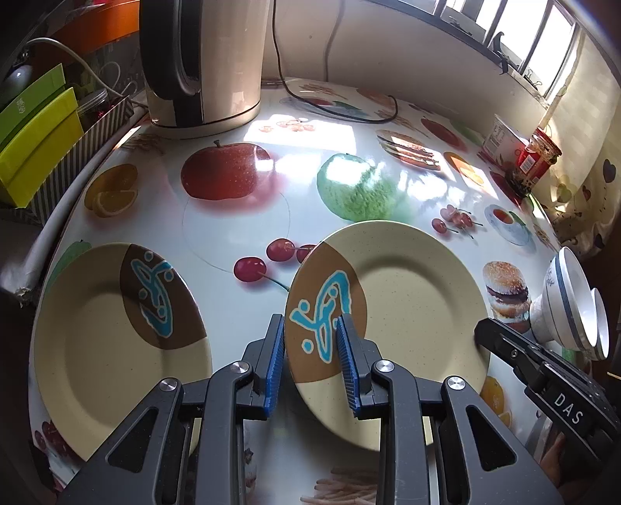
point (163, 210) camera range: 6.3 inches
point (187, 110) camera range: 7.1 inches
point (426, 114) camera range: 14.8 inches
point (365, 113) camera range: 11.9 inches
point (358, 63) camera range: 13.7 inches
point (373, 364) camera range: 3.1 inches
